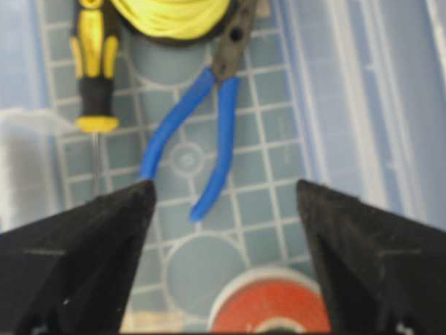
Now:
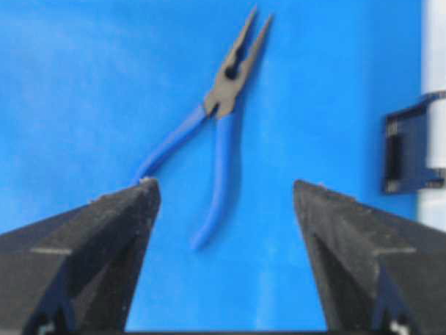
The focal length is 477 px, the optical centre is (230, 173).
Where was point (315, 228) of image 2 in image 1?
on the gripper
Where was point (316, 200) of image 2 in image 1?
on the gripper
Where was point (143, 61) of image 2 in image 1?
out of view
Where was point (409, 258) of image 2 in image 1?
on the gripper
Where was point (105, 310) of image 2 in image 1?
on the gripper
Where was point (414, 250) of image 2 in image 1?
on the gripper
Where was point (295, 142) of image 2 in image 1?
out of view
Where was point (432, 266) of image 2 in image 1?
on the gripper
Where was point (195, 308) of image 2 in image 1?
out of view
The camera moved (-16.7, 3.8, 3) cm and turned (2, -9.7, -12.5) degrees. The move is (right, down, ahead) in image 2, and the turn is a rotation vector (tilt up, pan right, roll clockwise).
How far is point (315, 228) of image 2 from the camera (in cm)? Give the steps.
Match in image 1: it moves with the camera, so can't triangulate
Depth by eye ≈ 13.0 cm
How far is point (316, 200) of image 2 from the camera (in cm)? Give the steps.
Match in image 1: it moves with the camera, so can't triangulate
Depth by eye ≈ 12.7 cm
